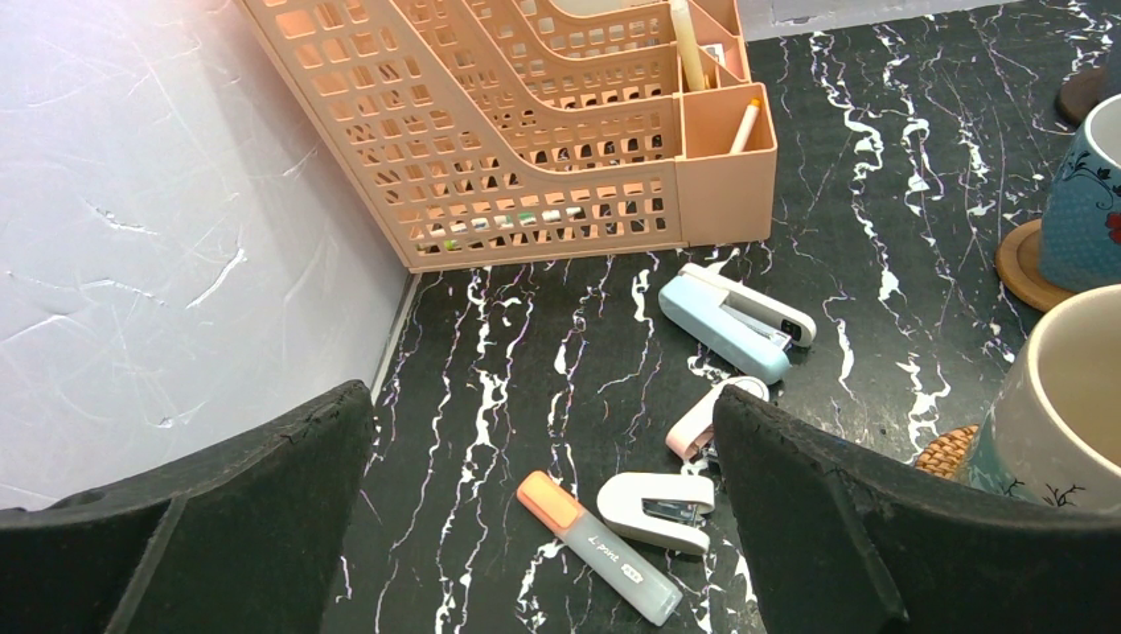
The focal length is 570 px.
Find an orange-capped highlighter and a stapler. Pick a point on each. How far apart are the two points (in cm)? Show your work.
Orange-capped highlighter: at (636, 580), depth ≈ 31.7 cm
Stapler: at (744, 324), depth ≈ 38.7 cm
Gap across the image ≈ 16.6 cm
Depth gap = 38.7 - 31.7 = 7.0 cm
Distance = sqrt(gap across the image^2 + depth gap^2) = sqrt(16.6^2 + 7.0^2) = 18.0 cm
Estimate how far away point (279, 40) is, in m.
0.369
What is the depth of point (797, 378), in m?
0.380
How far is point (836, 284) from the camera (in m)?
0.415
